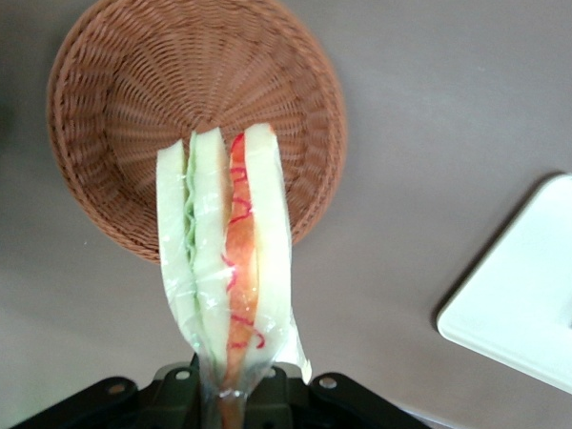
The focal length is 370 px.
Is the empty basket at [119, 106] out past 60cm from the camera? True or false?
False.
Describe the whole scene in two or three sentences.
A black gripper at the bottom of the picture holds a sandwich in clear wrapping, with white bread and green and orange-red fillings. Behind it, a round brown woven basket rests on a plain grey surface. Part of a flat white object with rounded corners shows on the right.
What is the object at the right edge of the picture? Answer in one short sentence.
It is a flat white object with rounded corners, only partly in view.
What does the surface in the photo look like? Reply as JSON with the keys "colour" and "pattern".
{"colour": "grey", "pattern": "plain"}
